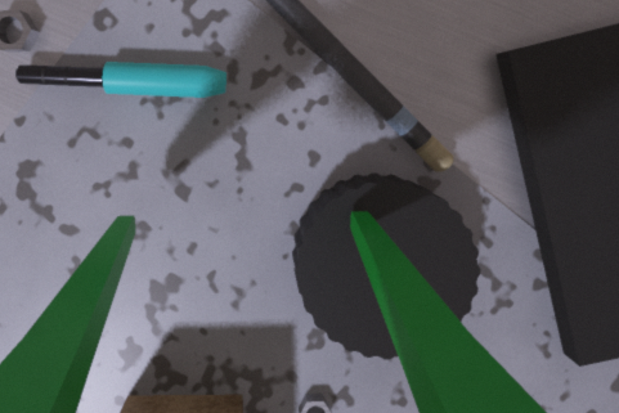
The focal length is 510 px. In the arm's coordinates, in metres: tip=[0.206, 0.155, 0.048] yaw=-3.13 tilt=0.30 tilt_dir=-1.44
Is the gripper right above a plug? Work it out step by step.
Plug: pixel (131, 79)
Where the gripper would land: (244, 206)
Offset right in the picture ≈ -0.035 m
Offset up in the picture ≈ 0.043 m
Picture right, in the arm's axes = (cos(yaw), sin(yaw)) = (cos(-3.13), sin(-3.13)) = (-1.000, -0.012)
Picture up, in the arm's axes = (-sin(yaw), cos(yaw)) = (0.012, -1.000)
Move = offset right * picture right + offset up * picture up = -0.035 * (-1.000, -0.012) + 0.043 * (0.012, -1.000) = (0.036, -0.043) m
Goal = tip + move = (0.206, 0.155) + (0.036, -0.043) = (0.242, 0.112) m
Length of the move = sqrt(0.036^2 + (-0.043)^2) = 0.056 m
Lined up (within 0.02 m)? 0.056 >= 0.02, so no
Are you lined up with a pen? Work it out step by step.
Pen: pixel (333, 52)
Where the gripper would land: (244, 206)
Offset right in the picture ≈ 0.030 m
Offset up in the picture ≈ 0.051 m
Picture right, in the arm's axes = (cos(yaw), sin(yaw)) = (cos(-3.13), sin(-3.13)) = (-1.000, -0.012)
Picture up, in the arm's axes = (-sin(yaw), cos(yaw)) = (0.012, -1.000)
Move = offset right * picture right + offset up * picture up = 0.030 * (-1.000, -0.012) + 0.051 * (0.012, -1.000) = (-0.029, -0.051) m
Goal = tip + move = (0.206, 0.155) + (-0.029, -0.051) = (0.177, 0.104) m
Length of the move = sqrt((-0.029)^2 + (-0.051)^2) = 0.059 m
Lined up (within 0.02 m)? 0.059 >= 0.02, so no
